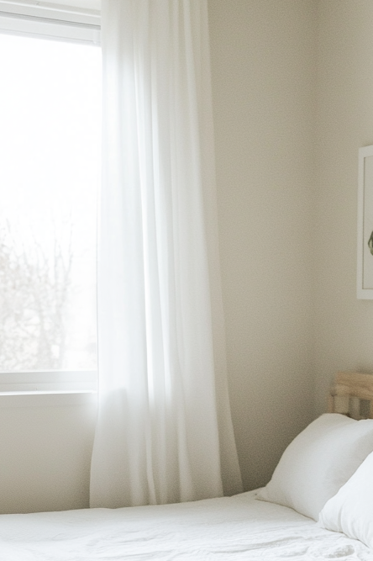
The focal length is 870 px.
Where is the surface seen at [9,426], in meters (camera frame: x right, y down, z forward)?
(-0.63, 0.52, 3.14)

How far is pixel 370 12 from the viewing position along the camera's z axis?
11.3 ft

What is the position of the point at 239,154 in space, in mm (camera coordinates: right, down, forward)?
(213, -500, 3566)

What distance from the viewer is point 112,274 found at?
320 cm

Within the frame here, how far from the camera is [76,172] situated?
11.1ft

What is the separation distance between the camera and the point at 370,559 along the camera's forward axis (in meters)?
2.30

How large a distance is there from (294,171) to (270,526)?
1.59 metres

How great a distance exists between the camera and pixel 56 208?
3355 mm

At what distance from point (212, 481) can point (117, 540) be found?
0.72 m

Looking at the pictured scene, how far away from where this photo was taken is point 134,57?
3.29 m

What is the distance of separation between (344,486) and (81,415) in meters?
1.05

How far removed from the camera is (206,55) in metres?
3.41

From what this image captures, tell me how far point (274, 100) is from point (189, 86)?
1.53 ft

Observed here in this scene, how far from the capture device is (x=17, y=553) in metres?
2.43

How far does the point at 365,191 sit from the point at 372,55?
0.51 metres

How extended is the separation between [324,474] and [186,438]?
609 mm

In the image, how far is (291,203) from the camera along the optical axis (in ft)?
12.1

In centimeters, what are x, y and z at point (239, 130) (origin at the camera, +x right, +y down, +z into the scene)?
(22, -59, 358)
